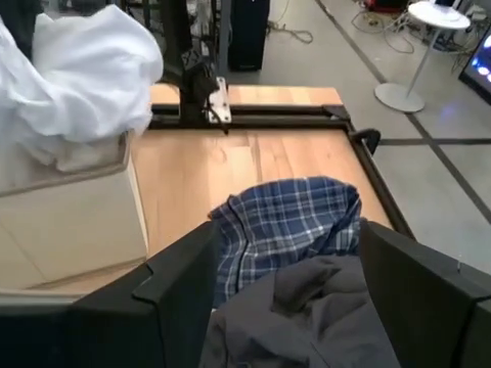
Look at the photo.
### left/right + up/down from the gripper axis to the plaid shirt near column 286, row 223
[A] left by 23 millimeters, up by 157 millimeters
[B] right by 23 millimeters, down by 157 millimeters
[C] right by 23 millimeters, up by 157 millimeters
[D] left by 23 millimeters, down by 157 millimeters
[B]

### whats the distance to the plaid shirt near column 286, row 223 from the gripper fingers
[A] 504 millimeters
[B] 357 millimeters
[B]

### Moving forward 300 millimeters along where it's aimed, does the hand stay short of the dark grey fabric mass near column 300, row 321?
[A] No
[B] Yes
[A]

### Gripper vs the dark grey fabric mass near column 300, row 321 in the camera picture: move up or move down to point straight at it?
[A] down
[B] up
[A]

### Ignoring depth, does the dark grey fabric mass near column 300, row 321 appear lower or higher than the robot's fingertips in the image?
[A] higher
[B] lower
[B]

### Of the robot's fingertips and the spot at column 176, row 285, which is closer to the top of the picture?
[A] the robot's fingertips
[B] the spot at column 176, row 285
[A]

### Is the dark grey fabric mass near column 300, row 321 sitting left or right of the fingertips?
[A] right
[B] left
[A]

